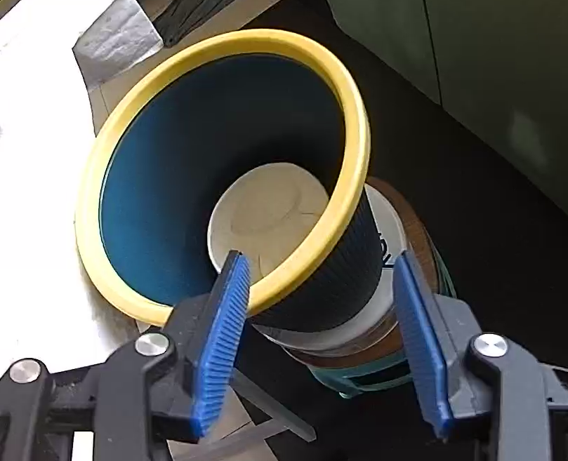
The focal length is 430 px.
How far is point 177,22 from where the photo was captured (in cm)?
149.9

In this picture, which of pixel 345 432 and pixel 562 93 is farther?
pixel 345 432

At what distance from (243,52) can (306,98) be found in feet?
0.215

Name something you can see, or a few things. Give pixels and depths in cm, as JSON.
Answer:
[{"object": "disc", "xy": [272, 206], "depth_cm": 42.2}]

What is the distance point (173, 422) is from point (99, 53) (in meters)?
0.635

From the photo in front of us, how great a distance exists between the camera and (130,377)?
0.072 metres

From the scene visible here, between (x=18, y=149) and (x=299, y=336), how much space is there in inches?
13.88

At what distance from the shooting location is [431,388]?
0.249 ft

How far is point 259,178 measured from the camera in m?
0.439

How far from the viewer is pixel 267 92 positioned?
1.167ft

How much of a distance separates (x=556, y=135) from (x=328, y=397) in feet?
2.114

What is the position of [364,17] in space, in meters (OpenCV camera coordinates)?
(0.177, -0.473, 0.868)

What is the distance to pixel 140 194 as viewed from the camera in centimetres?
37.5

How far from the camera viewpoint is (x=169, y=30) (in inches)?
59.19

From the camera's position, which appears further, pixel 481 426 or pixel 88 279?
pixel 88 279

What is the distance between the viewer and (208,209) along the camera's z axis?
17.72 inches

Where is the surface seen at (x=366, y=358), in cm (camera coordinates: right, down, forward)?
(10.4, 17.0, 54.0)

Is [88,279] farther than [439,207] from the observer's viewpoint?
No
